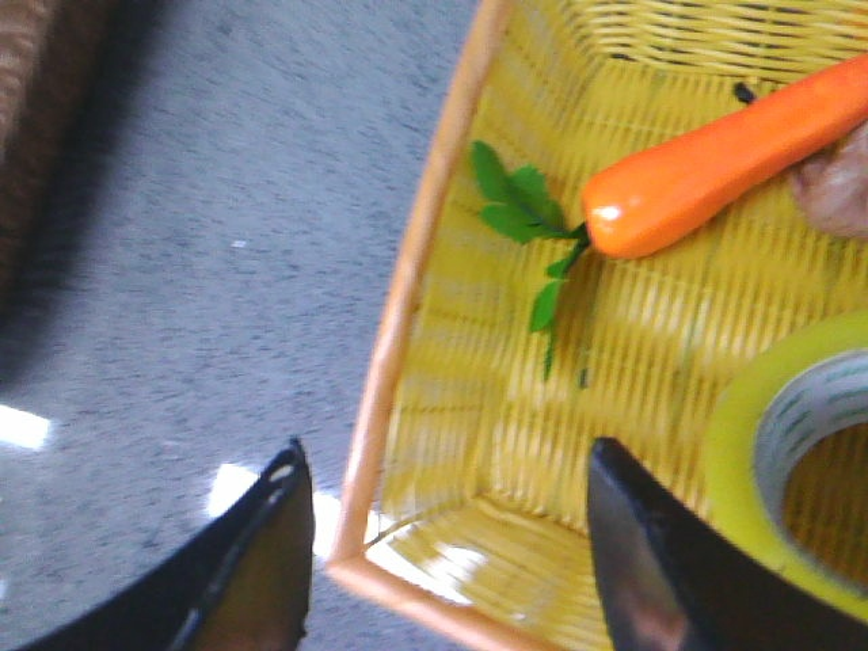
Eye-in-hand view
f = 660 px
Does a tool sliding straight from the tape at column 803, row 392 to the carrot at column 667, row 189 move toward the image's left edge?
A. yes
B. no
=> A
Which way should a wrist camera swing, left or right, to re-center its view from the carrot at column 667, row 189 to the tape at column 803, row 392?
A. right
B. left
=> A
